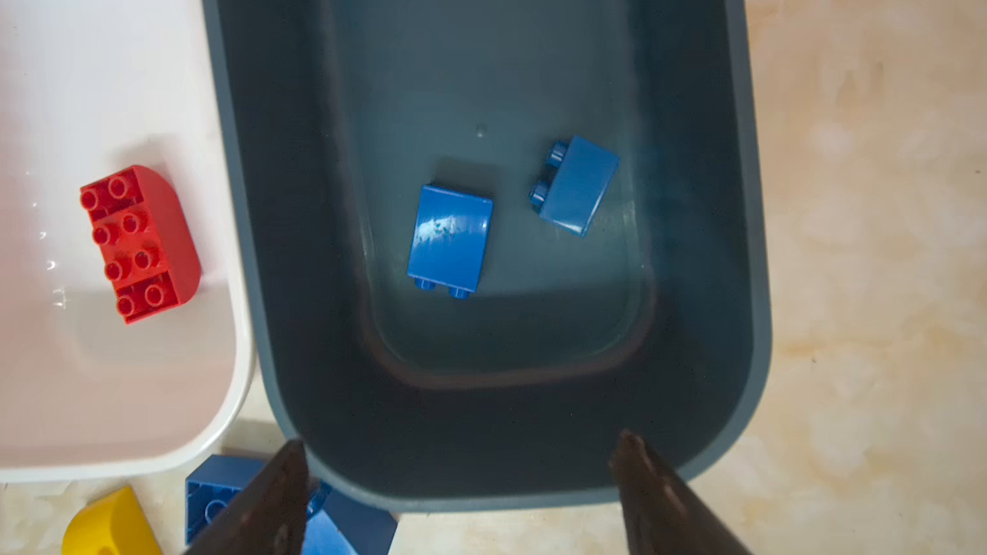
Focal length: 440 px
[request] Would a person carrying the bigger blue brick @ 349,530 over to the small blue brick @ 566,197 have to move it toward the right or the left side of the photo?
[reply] Right
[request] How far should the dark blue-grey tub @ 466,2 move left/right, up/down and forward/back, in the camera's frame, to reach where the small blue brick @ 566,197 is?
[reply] Right 3.7 centimeters, down 8.2 centimeters, back 3.1 centimeters
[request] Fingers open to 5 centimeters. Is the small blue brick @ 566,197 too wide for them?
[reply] No
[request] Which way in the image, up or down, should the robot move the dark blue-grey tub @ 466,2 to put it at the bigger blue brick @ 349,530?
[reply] Down
